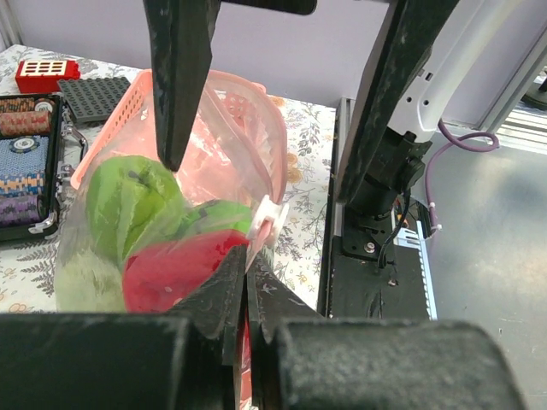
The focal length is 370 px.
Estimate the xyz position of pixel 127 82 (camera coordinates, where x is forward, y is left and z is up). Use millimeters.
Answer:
(693, 282, 237)

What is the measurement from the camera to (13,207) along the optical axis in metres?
0.413

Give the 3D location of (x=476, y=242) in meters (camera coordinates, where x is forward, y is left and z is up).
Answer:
(0.550, -0.294, -0.054)

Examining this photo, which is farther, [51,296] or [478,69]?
[478,69]

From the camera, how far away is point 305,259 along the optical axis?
1.588ft

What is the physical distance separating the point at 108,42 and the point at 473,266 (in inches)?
31.57

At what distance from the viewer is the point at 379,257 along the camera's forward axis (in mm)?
467

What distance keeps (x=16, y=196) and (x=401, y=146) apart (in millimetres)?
473

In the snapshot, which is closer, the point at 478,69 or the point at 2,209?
the point at 2,209

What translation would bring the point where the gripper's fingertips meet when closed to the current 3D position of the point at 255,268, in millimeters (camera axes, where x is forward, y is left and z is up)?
(-32, -6, 0)

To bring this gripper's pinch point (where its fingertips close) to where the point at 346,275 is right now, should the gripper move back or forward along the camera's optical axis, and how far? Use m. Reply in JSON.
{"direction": "forward", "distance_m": 0.324}

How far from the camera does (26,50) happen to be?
0.751 metres

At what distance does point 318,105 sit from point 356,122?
2.194 ft

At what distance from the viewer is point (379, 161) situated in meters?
0.455

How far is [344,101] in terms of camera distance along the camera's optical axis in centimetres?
77.8

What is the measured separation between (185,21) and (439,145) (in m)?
0.699

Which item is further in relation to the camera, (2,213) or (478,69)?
(478,69)

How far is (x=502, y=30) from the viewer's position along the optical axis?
0.657m

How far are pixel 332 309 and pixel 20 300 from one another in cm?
35.3

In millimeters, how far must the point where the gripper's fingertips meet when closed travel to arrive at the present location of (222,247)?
10

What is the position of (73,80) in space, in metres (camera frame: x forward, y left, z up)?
(0.647, 0.364, 0.227)

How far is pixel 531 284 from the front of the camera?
0.511 meters

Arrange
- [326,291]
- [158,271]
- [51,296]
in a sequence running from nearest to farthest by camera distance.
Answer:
[158,271] < [51,296] < [326,291]

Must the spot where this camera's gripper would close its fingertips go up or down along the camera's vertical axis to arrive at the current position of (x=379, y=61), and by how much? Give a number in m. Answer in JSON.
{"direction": "up", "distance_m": 0.059}

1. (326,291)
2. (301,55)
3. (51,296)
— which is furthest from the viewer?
(301,55)

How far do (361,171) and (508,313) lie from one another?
470 millimetres

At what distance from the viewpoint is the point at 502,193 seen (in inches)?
25.13
